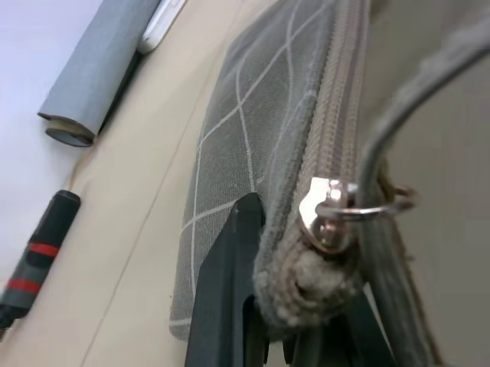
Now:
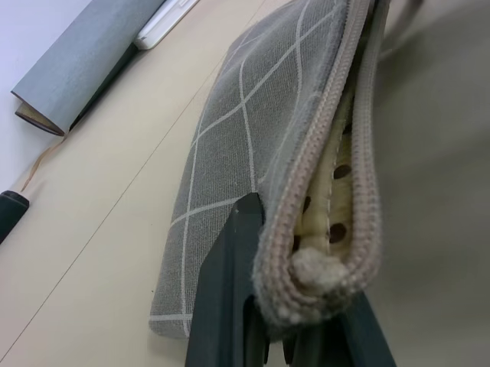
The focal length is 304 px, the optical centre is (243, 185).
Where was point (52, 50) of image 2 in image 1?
[69, 64]
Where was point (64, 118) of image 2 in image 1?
[93, 120]
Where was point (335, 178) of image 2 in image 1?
moved
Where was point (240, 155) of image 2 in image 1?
moved
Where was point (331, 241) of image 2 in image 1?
on the gripper
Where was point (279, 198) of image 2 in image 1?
moved
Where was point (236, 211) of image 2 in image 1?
on the gripper
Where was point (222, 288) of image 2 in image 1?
on the gripper
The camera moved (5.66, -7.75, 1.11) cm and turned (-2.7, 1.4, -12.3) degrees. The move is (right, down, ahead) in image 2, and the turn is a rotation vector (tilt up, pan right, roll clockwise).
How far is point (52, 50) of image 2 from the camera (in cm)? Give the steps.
Match in image 1: (69, 64)
Lens distortion: small
With the camera's turn undone = (69, 64) rotated by (2.7, -1.4, 12.3) degrees = (87, 9)
Shift in y = 9 − 50 = -41 px
Pixels from centre = 9 − 185 = -176 px
Depth = (focal length × move down − pixels from centre × move ahead) / shift = (304 × (-7.75) − (-176) × 1.11) / (-41) = (-2356 − (-195.36)) / (-41) = -2160.64 / (-41) = 52.7 cm
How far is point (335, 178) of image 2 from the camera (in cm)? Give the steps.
Match in image 1: it moved, so can't triangulate
Depth by eye ≈ 6.4 cm
